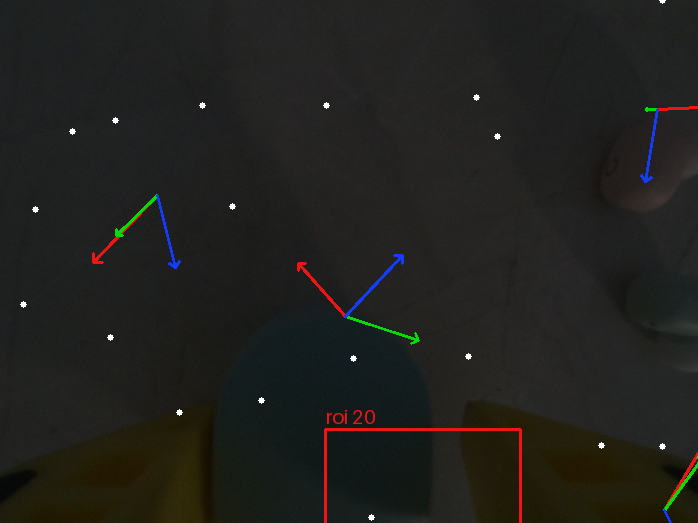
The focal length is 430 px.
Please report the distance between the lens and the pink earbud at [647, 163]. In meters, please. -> I'd estimate 0.093 meters.
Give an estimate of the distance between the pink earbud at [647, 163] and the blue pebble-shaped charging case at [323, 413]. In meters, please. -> Approximately 0.087 meters.
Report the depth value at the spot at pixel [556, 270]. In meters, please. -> Roughly 0.105 meters from the viewpoint.
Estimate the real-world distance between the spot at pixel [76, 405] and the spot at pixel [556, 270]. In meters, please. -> They're about 0.117 meters apart.
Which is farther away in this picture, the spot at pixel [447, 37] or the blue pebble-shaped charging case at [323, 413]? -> Looks like the spot at pixel [447, 37].
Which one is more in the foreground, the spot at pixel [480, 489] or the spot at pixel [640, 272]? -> the spot at pixel [480, 489]
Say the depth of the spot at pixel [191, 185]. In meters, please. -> About 0.095 meters from the camera.
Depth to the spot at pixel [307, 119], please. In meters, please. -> About 0.097 meters from the camera.
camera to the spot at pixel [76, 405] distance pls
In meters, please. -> The depth is 0.095 meters.
